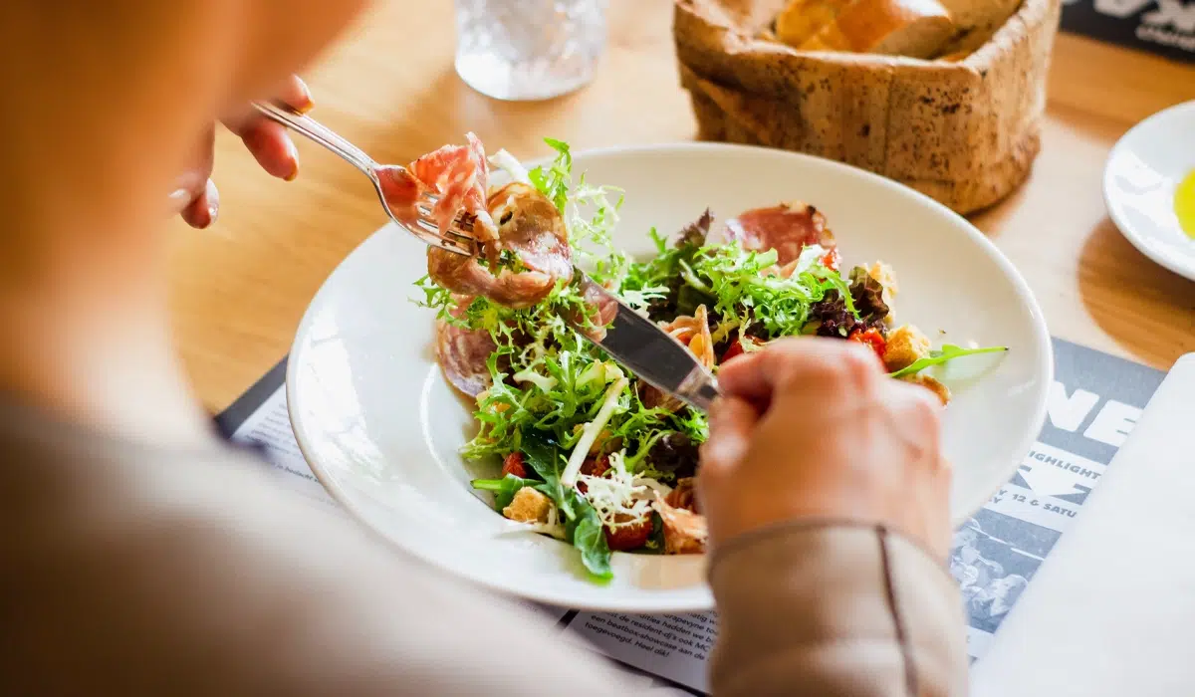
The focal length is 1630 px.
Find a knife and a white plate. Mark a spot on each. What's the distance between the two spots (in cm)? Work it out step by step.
Knife: pixel (645, 348), depth ≈ 61.2 cm
White plate: pixel (424, 424), depth ≈ 66.2 cm
Offset across the image ≈ 9.4 cm
Depth offset = 66.2 − 61.2 = 5.0 cm
Distance = √(offset across the image² + depth offset²) = √(9.4² + 5.0²) = 10.6 cm
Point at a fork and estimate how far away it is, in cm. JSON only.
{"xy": [375, 171], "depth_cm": 62.7}
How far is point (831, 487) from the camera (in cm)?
45.9
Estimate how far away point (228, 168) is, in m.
0.871
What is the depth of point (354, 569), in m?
0.366
